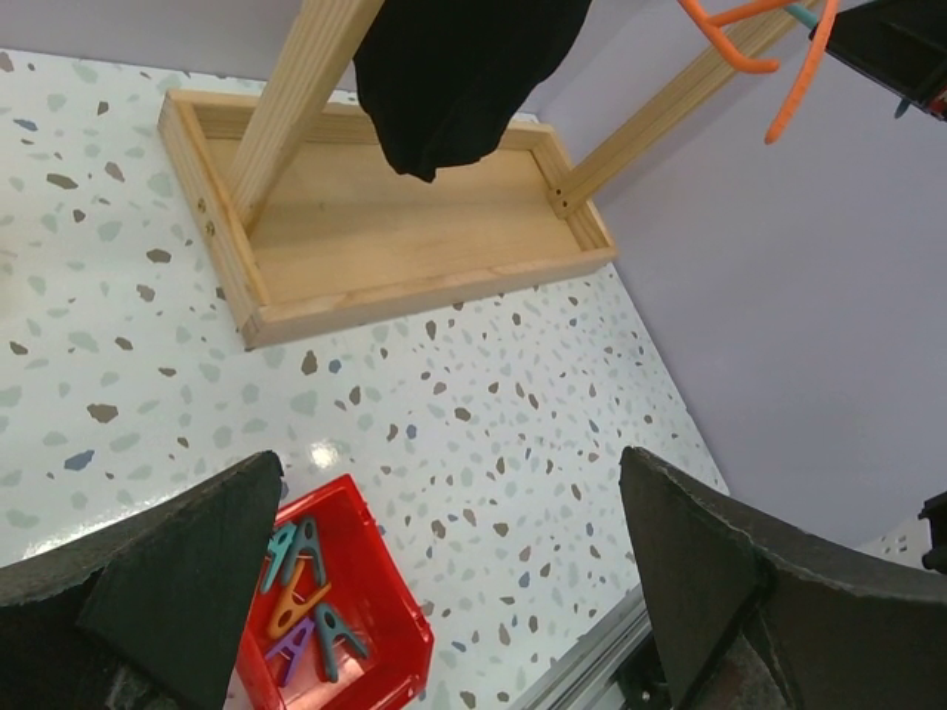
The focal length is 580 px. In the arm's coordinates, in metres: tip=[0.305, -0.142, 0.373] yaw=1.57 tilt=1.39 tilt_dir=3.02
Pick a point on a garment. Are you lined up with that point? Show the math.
Garment: pixel (446, 67)
Spot straight below the gripper: (173, 600)
Gap right in the picture ≈ 0.052 m
Gap up in the picture ≈ 0.328 m
Picture right, in the arm's axes = (cos(yaw), sin(yaw)) = (cos(1.57), sin(1.57)) = (0.001, 1.000)
Picture up, in the arm's axes = (-sin(yaw), cos(yaw)) = (-1.000, 0.001)
Move = gap right × picture right + gap up × picture up = 0.052 × (0.001, 1.000) + 0.328 × (-1.000, 0.001) = (-0.328, 0.052) m
Target = tip + move = (0.305, -0.142) + (-0.328, 0.052) = (-0.023, -0.090) m
Distance to move = √((-0.328)² + 0.052²) = 0.332 m
Lined up (within 0.02 m)? 0.332 ≥ 0.02, so no
